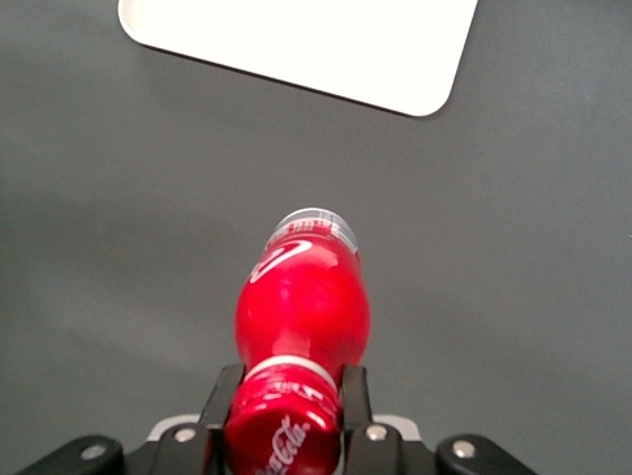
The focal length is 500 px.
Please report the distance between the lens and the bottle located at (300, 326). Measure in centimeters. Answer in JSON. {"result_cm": 15.8}
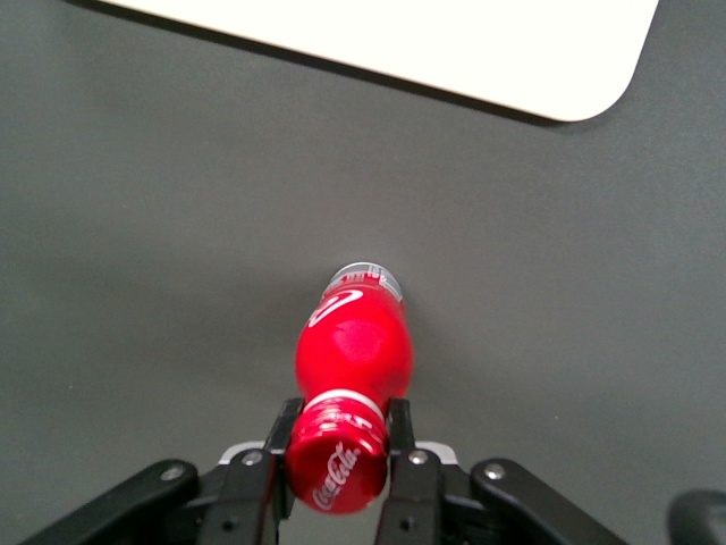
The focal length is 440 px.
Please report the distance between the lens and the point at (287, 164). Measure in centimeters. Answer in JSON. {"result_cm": 27.7}
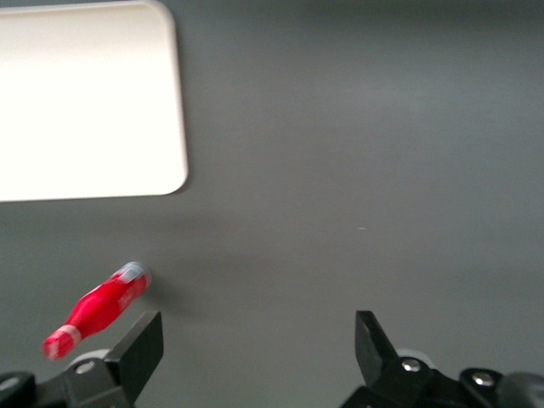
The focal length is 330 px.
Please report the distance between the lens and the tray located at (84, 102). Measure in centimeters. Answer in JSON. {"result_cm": 47.4}
